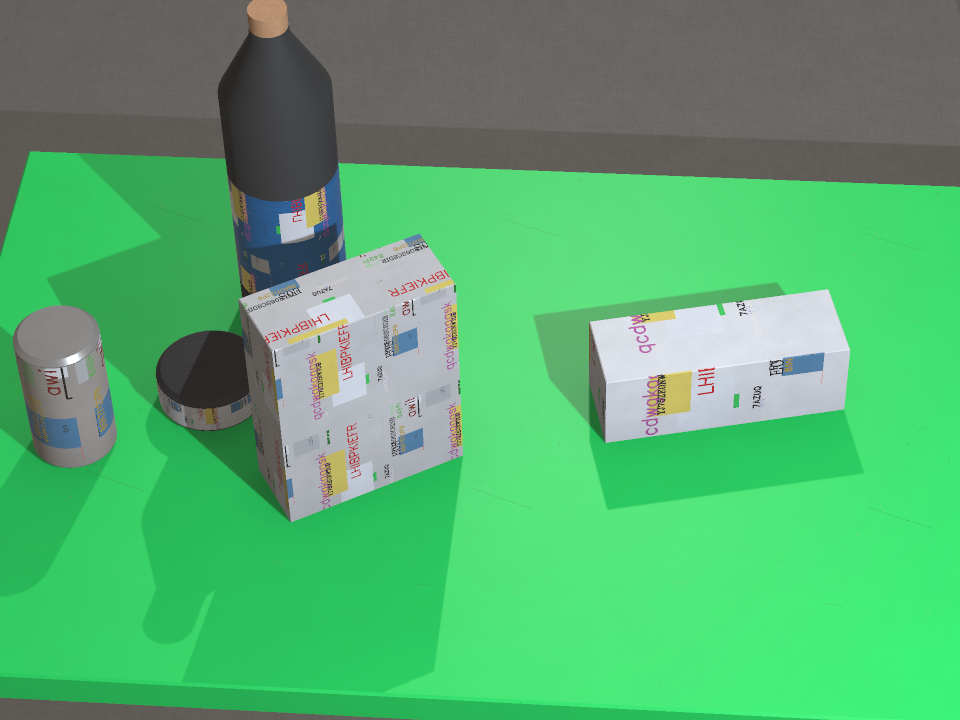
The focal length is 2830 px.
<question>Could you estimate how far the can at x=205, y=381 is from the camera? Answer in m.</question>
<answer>2.23</answer>
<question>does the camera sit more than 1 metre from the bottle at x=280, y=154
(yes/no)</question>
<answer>yes</answer>
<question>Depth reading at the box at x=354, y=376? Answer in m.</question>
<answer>2.10</answer>
